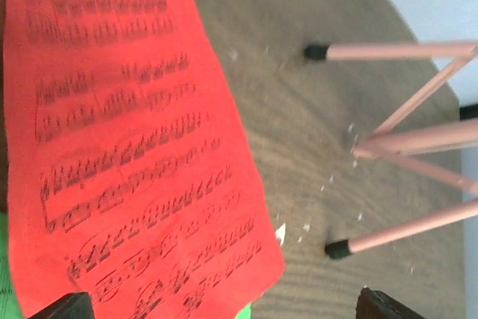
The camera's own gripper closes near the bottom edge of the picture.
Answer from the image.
Prompt: distance from camera to the red page in mm?
Response: about 234 millimeters

Prompt: hand lined up w/ the red page to within 39 millimeters? (yes/no)
Response: no

